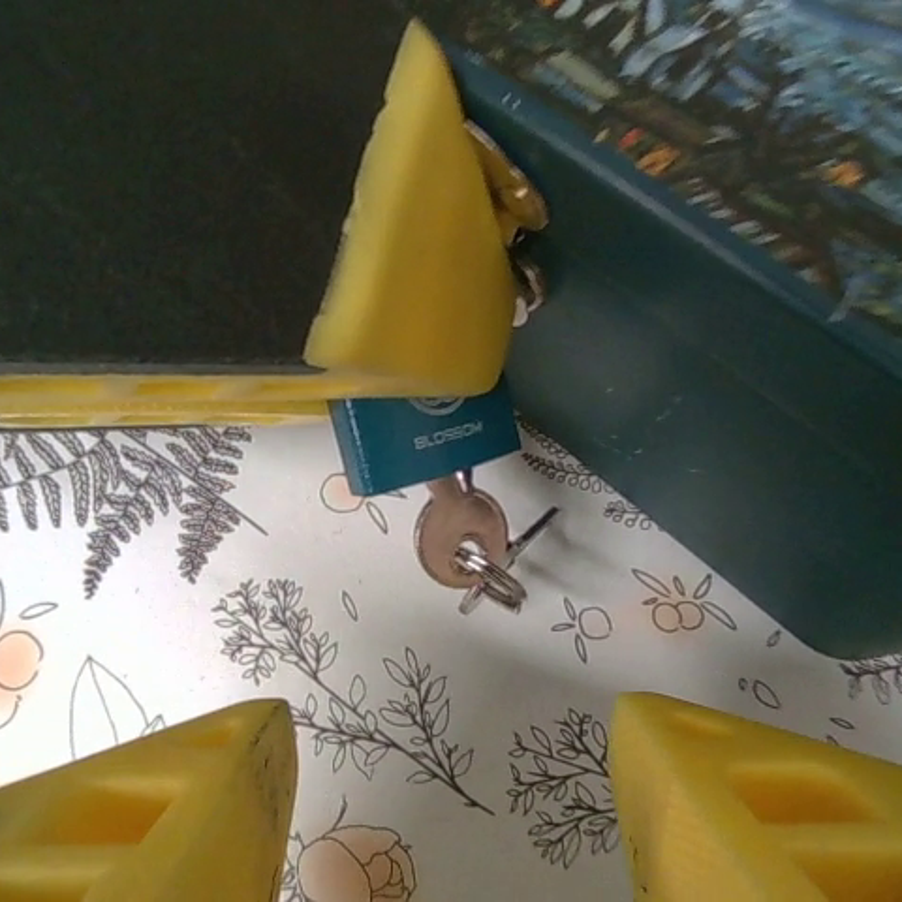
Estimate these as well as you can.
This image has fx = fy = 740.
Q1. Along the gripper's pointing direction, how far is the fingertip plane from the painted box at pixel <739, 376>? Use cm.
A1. Looks like 0.6cm.

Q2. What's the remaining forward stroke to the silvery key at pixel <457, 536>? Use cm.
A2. The silvery key at pixel <457, 536>: 4.2cm.

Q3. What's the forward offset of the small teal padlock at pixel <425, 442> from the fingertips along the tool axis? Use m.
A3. About 0.015m.

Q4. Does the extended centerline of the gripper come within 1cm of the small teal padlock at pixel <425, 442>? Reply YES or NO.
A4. NO

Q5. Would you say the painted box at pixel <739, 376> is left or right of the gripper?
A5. For the painted box at pixel <739, 376>, it's right.

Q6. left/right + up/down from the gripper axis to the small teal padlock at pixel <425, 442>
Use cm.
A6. Move the gripper 0.3cm left and 3.4cm up.

